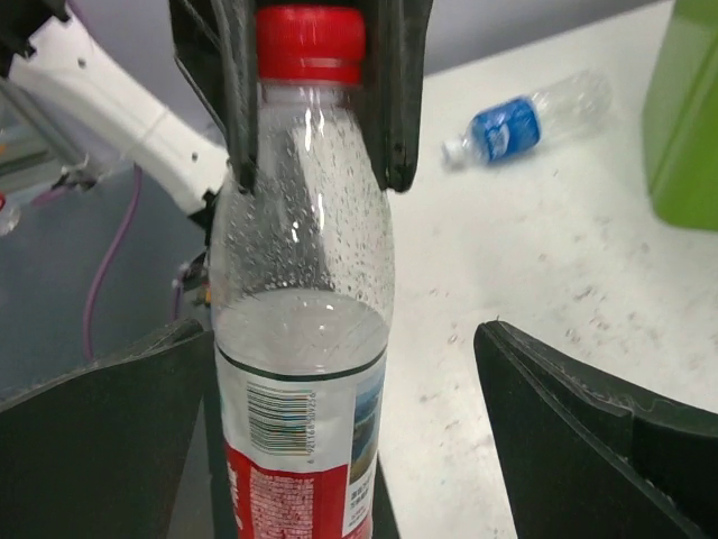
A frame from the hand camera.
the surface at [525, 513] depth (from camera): 11.1 centimeters
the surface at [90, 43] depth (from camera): 42.0 centimeters
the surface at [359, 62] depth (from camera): 13.4 centimeters
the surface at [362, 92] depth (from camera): 13.5 centimeters
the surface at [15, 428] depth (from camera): 6.6 centimeters
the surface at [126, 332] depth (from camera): 59.8 centimeters
